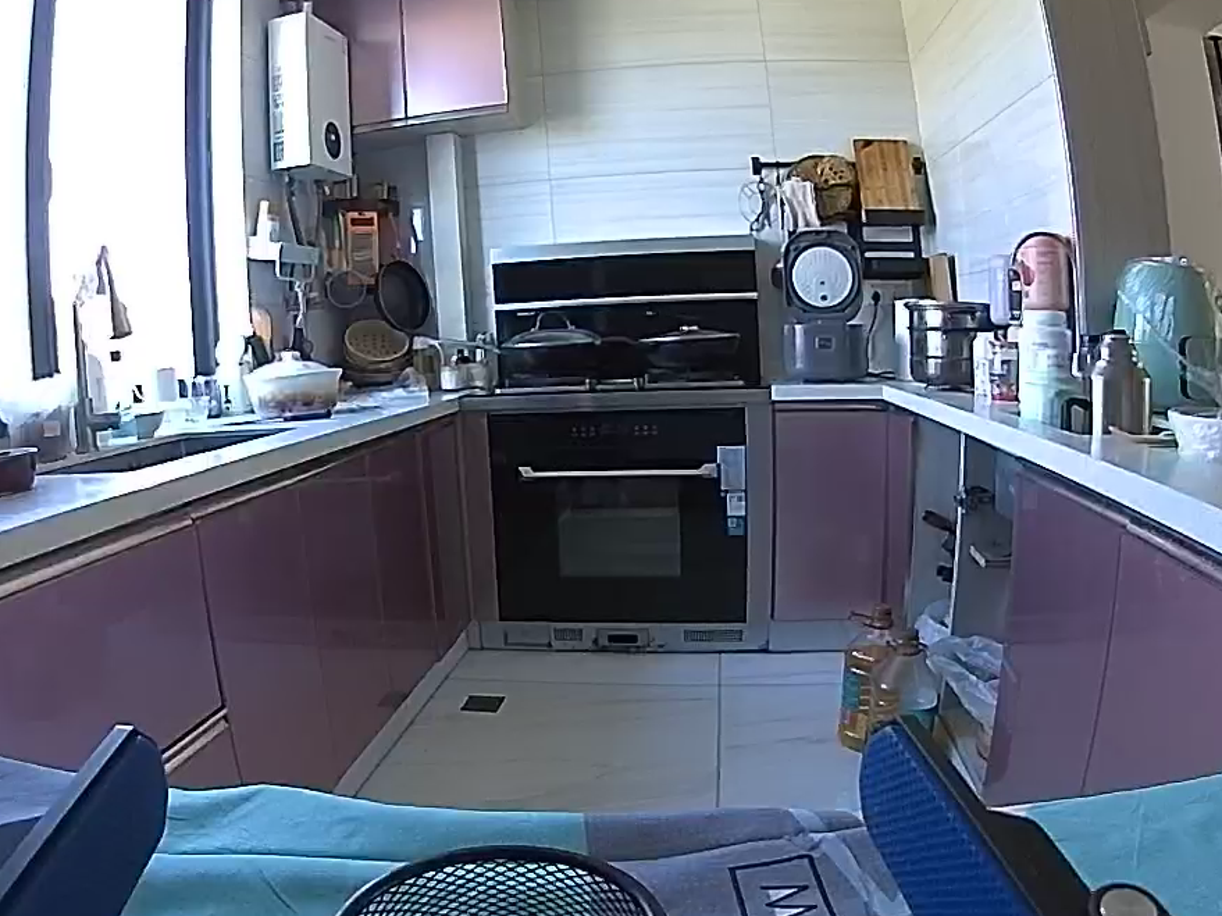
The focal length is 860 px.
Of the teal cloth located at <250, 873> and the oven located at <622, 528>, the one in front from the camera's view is the teal cloth.
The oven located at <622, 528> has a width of 0.88 metres.
